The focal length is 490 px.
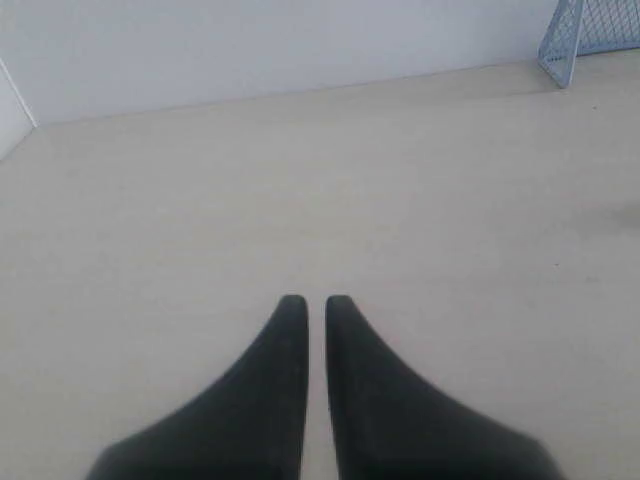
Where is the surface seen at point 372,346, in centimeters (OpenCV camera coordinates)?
(1.0, 2.4, 9.2)

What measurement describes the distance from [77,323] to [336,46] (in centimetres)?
45.2

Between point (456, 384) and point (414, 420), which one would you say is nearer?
point (414, 420)

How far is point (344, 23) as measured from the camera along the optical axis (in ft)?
2.05

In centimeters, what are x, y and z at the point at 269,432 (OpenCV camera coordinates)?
(-0.6, 2.7, 6.1)

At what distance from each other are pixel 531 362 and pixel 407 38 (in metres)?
0.47

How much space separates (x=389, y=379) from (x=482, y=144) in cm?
45.7

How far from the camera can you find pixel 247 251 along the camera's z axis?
420mm

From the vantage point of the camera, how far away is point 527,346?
0.30m

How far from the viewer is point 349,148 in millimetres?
535

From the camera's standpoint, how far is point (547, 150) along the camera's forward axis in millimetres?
470

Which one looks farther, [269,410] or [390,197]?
[390,197]

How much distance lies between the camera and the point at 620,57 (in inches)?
23.69

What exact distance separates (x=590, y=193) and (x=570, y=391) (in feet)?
0.65

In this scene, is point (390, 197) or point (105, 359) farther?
point (390, 197)

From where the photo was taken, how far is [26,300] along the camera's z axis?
41.3cm

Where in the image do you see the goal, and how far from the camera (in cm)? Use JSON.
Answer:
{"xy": [589, 35], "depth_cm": 60.4}

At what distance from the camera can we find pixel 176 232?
0.46 m
